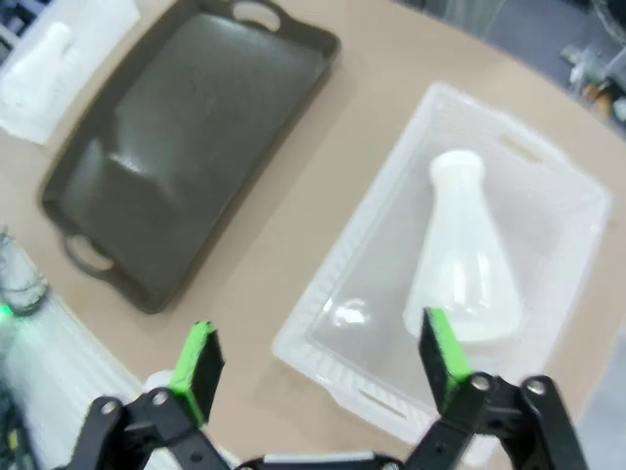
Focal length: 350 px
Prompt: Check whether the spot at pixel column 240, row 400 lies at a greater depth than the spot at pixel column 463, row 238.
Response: Yes

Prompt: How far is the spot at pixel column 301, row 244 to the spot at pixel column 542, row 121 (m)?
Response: 0.33 m

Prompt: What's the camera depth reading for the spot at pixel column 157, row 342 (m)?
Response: 0.37 m

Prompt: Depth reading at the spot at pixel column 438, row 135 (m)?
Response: 0.36 m

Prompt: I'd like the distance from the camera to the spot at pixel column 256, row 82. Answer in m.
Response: 0.40 m

